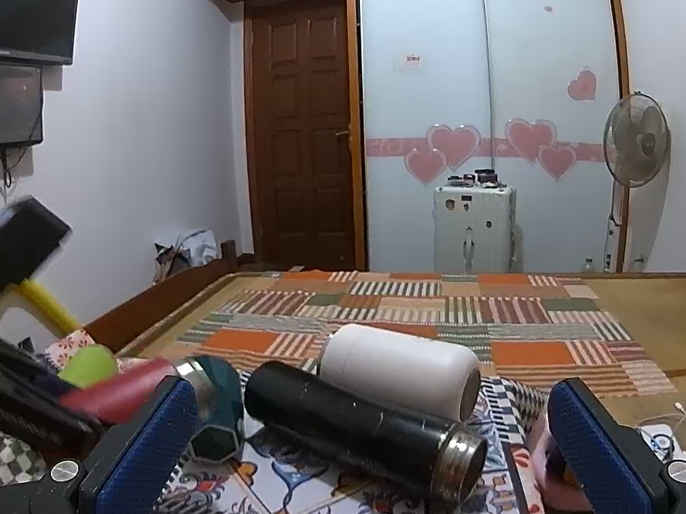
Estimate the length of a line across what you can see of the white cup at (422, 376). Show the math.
Actual span ≈ 14.1 cm
Edge pixels: (321, 355), (478, 388)
Span in pixels = √((478 − 321)² + (388 − 355)²) = 160 px
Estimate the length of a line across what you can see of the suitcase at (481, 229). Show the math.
Actual span ≈ 35.1 cm
Edge pixels: (435, 229), (512, 229)
Span in pixels = 512 − 435 = 77 px
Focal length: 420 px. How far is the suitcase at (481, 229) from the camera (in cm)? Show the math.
Depth = focal length × actual span ÷ span in pixels = 420 × 35.1 ÷ 77 = 191.5 cm
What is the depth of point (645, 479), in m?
0.06
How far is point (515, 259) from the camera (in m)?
2.20
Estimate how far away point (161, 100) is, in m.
1.93
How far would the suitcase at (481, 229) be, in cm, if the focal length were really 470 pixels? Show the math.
Depth = focal length × actual span ÷ span in pixels = 470 × 35.1 ÷ 77 = 214.2 cm
